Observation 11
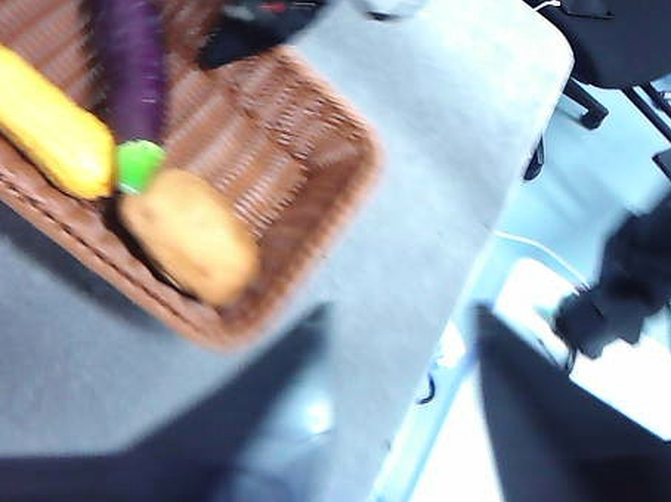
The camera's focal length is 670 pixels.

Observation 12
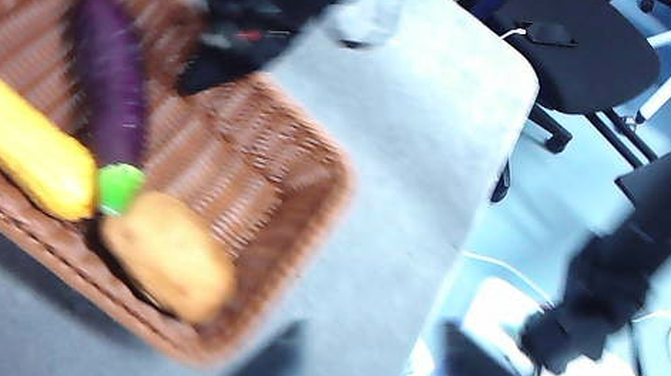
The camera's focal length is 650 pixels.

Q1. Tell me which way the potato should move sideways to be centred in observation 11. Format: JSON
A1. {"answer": "right"}

